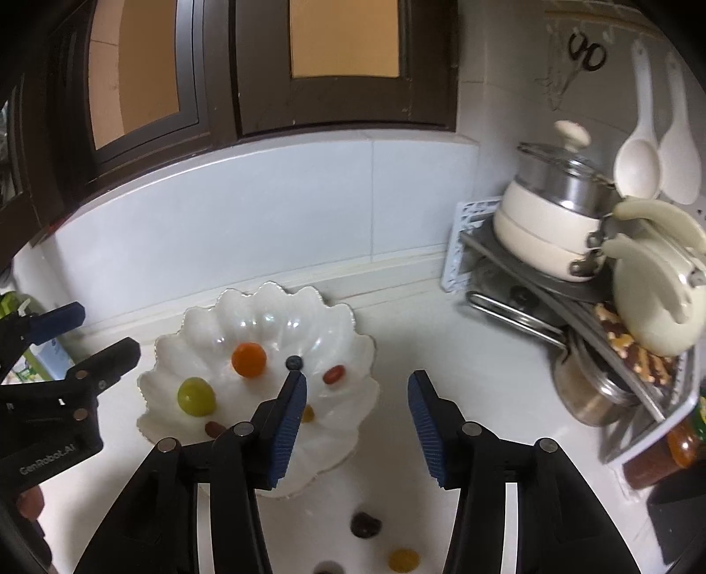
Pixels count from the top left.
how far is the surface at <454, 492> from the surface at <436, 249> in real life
0.384 meters.
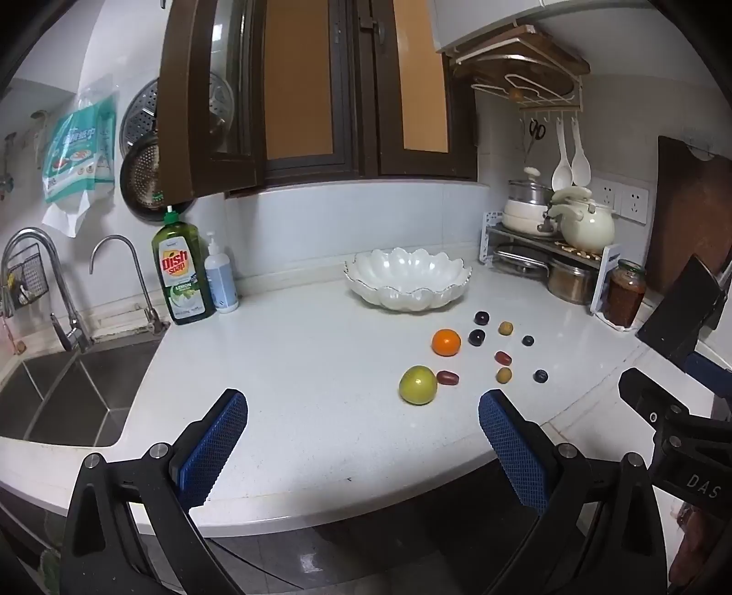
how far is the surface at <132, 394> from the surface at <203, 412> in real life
0.205 meters.
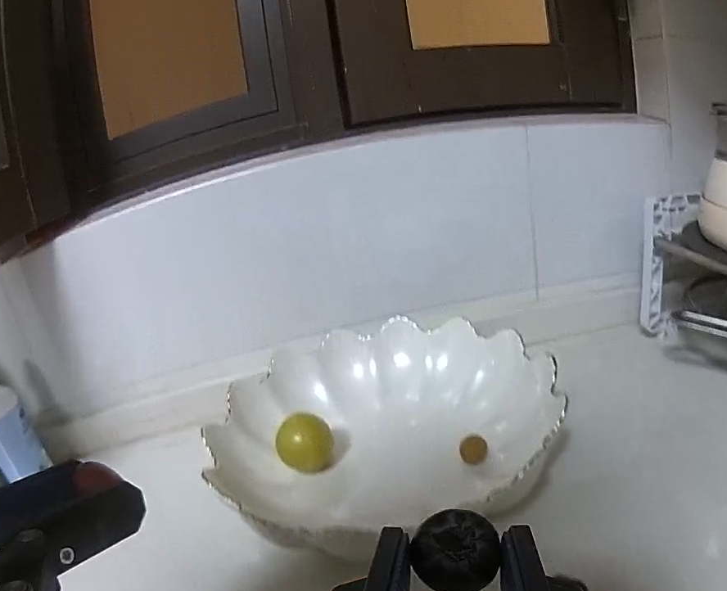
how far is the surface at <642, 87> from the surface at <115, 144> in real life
0.664 meters.
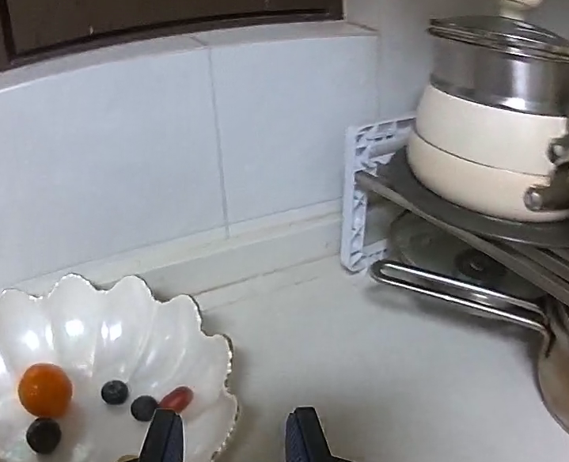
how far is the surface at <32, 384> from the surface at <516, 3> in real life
0.486 meters.
